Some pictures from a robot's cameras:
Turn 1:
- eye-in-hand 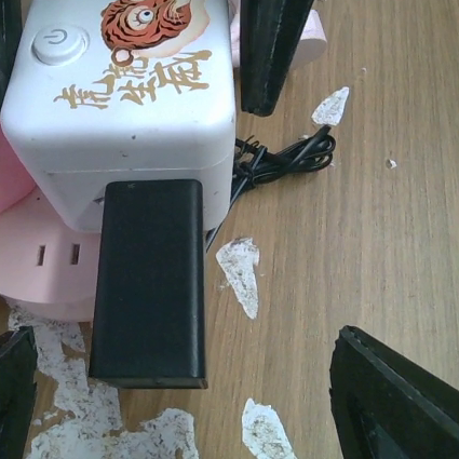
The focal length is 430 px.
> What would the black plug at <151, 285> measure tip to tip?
48mm
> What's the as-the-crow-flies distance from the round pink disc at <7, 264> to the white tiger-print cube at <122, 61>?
87mm
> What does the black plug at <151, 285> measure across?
24mm
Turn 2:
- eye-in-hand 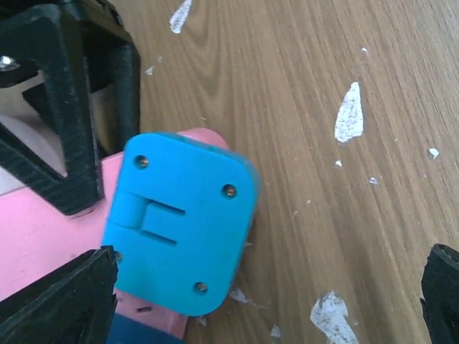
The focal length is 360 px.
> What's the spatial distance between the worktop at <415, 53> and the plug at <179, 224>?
126mm
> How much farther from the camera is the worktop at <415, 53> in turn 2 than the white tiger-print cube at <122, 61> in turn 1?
61mm
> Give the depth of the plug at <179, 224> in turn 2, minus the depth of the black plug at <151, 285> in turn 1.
40mm
